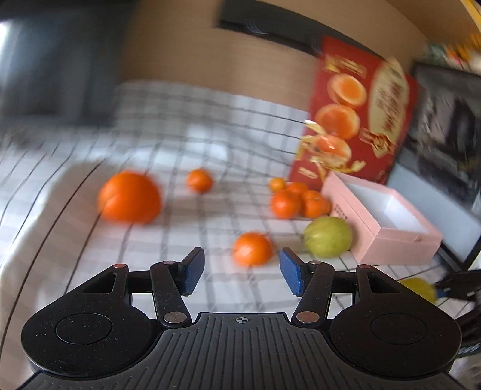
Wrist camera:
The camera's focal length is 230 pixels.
**Question:** Quick check: width of the small orange mandarin at (252, 248), in inches?
**Answer:** 1.8 inches

**Question:** Let me know the depth of the small orange mandarin at (252, 248). Use inches.
**Answer:** 9.1 inches

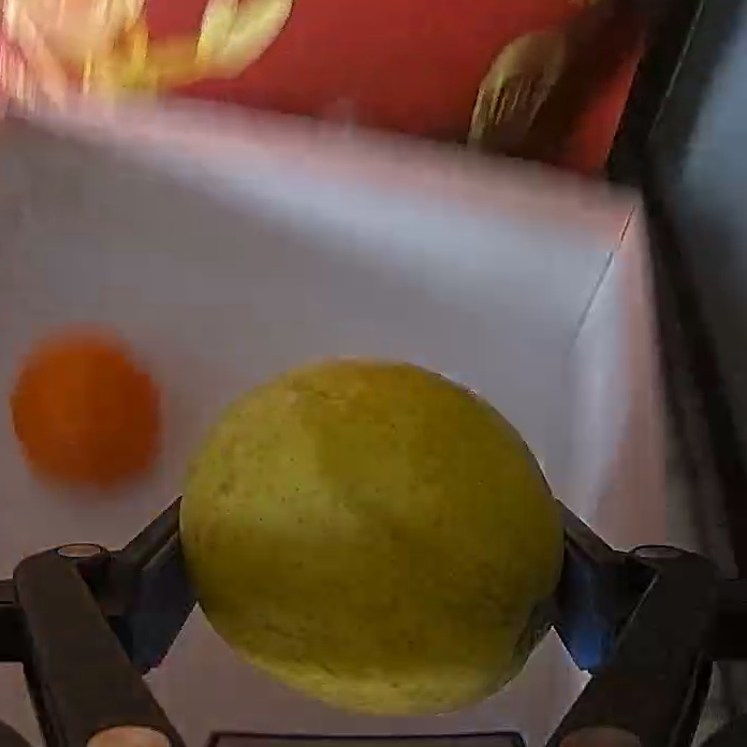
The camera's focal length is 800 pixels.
**Question:** Quick check: width of the round yellow-green fruit at (374, 533), in inches?
**Answer:** 2.1 inches

**Question:** Let me know the depth of the round yellow-green fruit at (374, 533). Use inches.
**Answer:** 4.0 inches

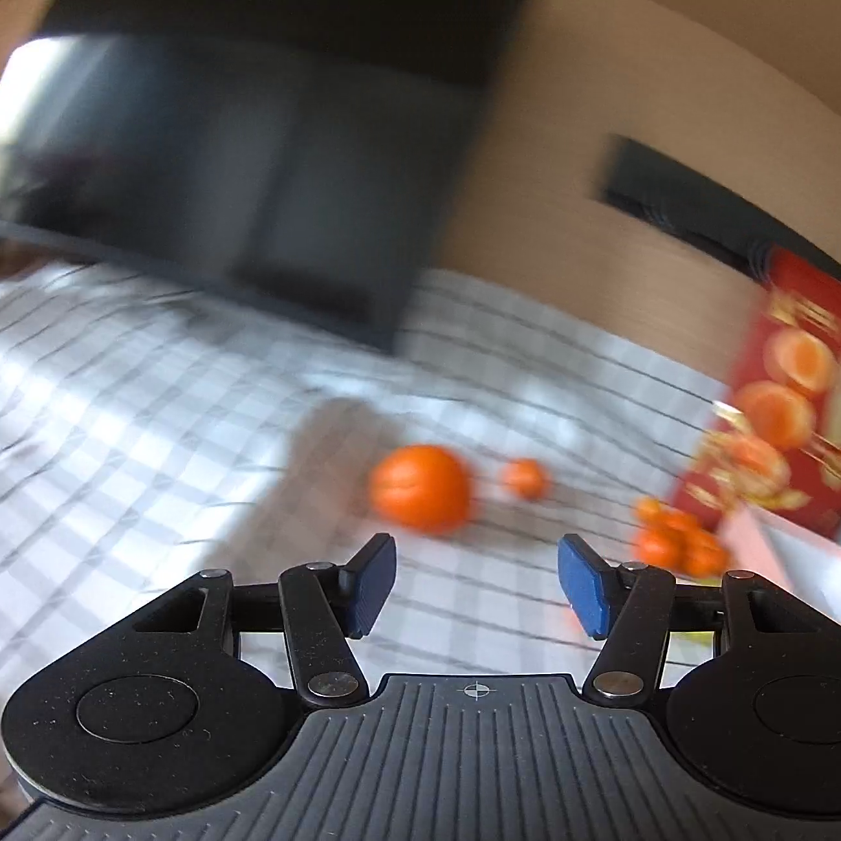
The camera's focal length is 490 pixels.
**Question:** Let me know the depth of the red snack bag at (816, 402). Use inches.
**Answer:** 18.1 inches

